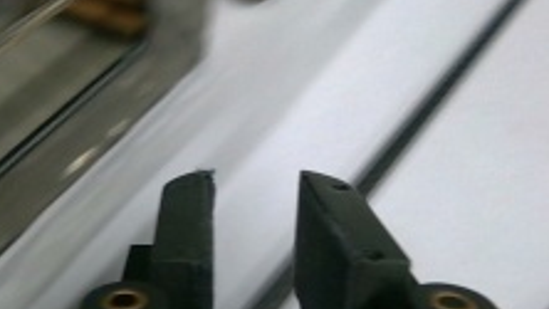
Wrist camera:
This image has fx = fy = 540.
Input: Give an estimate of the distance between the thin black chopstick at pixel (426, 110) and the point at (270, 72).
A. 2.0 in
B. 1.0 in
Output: A. 2.0 in
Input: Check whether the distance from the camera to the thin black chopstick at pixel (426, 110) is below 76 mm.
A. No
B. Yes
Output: A. No
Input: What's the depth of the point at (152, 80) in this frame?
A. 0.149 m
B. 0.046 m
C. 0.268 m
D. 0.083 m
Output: A. 0.149 m
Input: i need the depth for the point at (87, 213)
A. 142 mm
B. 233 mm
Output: A. 142 mm
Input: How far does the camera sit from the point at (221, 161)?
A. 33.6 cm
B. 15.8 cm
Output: B. 15.8 cm
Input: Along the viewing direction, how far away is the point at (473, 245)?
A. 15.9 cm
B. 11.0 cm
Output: A. 15.9 cm
